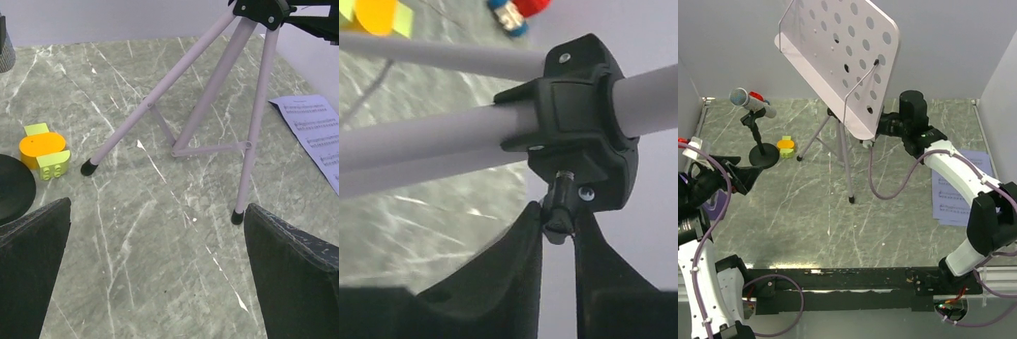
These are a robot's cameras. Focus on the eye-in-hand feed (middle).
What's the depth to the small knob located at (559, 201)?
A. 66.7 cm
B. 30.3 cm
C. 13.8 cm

C

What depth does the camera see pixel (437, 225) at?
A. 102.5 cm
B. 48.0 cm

B

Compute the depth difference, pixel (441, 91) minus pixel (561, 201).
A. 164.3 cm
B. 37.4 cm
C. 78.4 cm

B

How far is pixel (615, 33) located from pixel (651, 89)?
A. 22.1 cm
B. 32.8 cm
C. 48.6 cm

C

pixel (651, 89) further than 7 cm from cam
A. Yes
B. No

A

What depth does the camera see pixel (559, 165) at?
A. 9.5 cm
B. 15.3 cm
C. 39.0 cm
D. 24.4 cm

B

